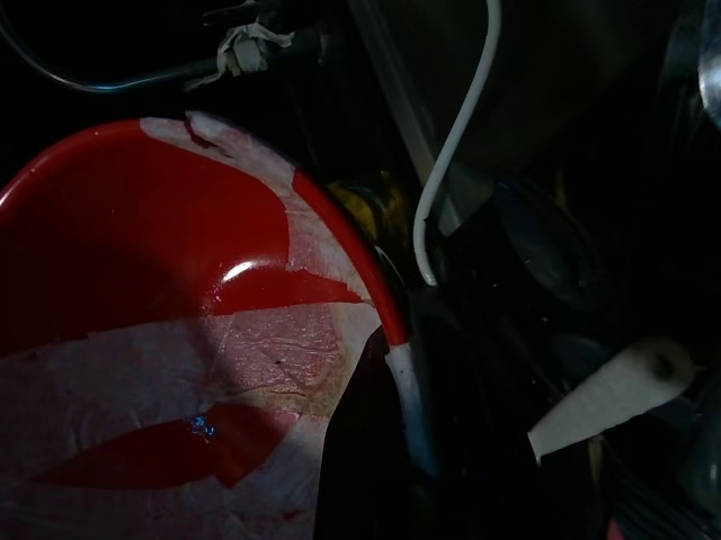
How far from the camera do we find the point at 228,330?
0.454ft

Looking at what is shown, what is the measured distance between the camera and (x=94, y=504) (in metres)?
0.131

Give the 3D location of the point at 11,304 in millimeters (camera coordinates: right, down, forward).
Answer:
(-90, 9, 115)

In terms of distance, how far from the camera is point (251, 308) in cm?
13.5

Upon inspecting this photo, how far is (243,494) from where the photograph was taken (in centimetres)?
13.6

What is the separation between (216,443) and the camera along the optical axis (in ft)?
0.461

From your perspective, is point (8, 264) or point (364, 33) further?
point (364, 33)

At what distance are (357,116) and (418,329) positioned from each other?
0.431 metres

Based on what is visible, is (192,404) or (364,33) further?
(364,33)

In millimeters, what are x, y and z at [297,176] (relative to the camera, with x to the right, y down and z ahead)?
(-10, -14, 70)

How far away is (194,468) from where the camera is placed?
0.458 feet

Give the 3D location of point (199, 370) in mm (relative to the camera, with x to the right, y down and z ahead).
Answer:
(-51, 32, 140)

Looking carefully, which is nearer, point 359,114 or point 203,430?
point 203,430

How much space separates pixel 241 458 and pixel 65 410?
2.07 inches

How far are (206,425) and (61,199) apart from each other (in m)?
0.078

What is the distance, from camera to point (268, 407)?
0.450ft

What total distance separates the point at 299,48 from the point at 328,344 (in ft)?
1.396

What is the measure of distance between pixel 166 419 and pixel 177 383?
1.2cm

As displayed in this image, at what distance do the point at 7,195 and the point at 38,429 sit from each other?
0.069 metres

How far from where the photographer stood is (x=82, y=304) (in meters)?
0.128

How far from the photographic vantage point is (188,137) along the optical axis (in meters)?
0.077
